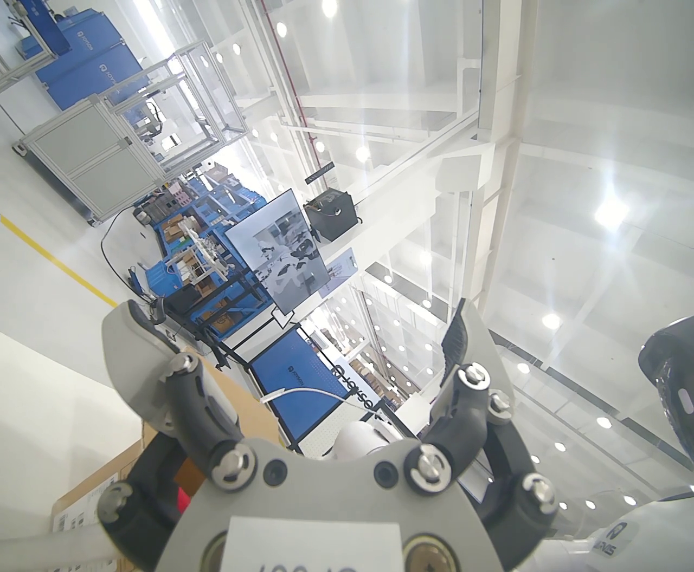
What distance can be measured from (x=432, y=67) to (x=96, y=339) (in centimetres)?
432.9

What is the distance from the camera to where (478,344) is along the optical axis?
0.313 feet

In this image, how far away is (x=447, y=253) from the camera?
182.81 inches

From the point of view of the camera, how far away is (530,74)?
2.343 meters

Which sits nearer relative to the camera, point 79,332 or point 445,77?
point 79,332

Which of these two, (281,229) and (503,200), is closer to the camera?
(281,229)

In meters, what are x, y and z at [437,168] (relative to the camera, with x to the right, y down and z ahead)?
(1.189, -1.367, 2.869)

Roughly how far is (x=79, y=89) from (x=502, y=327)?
729.9 cm

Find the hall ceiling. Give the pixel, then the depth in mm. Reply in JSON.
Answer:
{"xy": [542, 135], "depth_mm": 2690}

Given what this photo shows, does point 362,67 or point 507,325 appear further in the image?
point 507,325

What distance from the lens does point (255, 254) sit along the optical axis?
2058 millimetres

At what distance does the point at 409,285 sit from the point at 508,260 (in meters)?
1.993

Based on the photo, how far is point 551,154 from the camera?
2.652 m

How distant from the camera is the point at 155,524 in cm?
6.4

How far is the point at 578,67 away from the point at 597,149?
0.781 m

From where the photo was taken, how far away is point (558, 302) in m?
3.926

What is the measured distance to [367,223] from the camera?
9.292 ft

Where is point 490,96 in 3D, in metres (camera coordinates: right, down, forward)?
(1.519, -1.858, 2.361)
